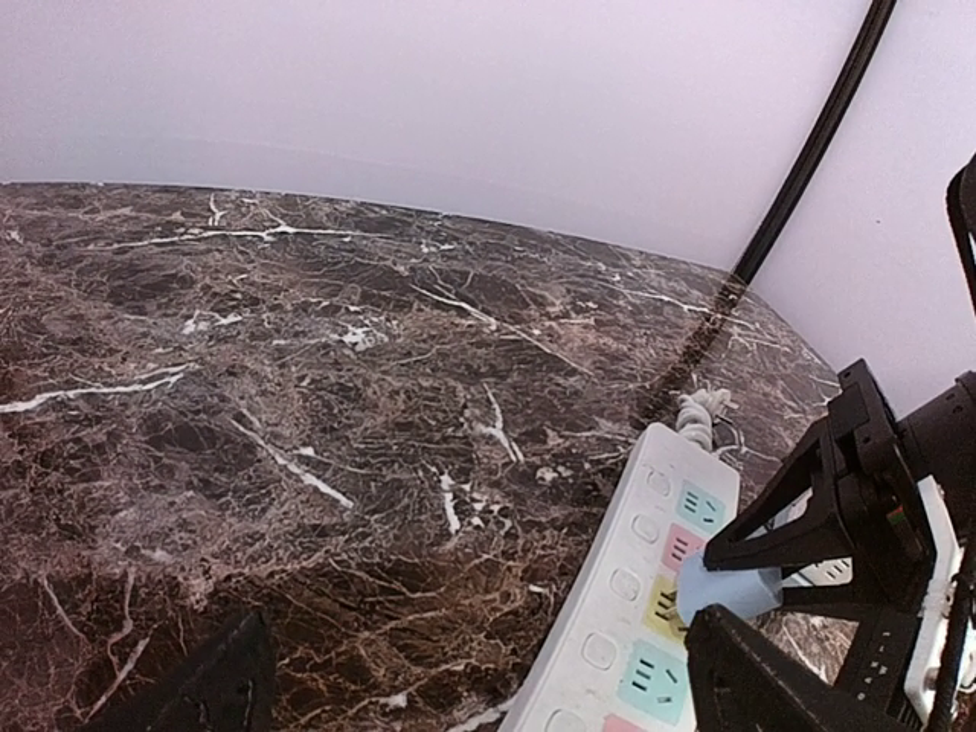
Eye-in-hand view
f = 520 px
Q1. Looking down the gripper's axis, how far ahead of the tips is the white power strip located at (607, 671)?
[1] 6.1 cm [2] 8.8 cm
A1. 1

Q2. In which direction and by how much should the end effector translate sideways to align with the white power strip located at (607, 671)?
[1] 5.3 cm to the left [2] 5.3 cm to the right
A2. 2

